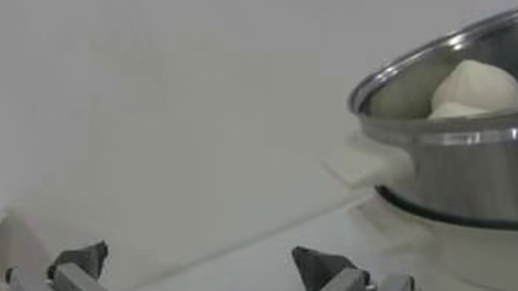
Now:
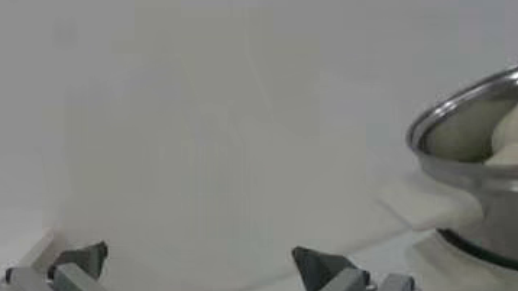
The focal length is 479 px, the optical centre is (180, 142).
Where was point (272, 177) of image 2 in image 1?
[226, 148]
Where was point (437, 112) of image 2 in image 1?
[379, 77]
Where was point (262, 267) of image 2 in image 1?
[218, 238]
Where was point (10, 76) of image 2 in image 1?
out of view
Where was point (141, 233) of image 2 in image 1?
[95, 208]
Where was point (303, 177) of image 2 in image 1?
[256, 148]
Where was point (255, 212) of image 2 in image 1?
[209, 183]
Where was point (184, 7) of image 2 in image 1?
out of view
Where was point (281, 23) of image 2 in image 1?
out of view
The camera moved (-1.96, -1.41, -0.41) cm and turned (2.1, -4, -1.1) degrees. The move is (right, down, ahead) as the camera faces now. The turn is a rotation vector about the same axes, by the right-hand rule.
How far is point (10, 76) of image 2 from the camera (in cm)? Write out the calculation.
Match in image 1: out of view, so can't triangulate
Depth ≈ 74.2 cm
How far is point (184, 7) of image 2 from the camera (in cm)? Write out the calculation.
Match in image 1: out of view, so can't triangulate
Depth ≈ 69.7 cm
